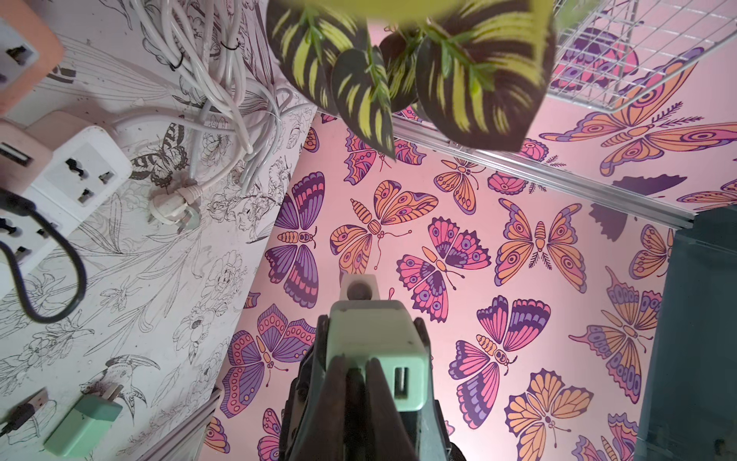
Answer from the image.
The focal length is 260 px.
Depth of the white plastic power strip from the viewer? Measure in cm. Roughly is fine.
19 cm.
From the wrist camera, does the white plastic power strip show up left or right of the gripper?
Left.
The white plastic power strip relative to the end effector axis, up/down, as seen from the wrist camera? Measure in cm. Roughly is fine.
Up 4 cm.
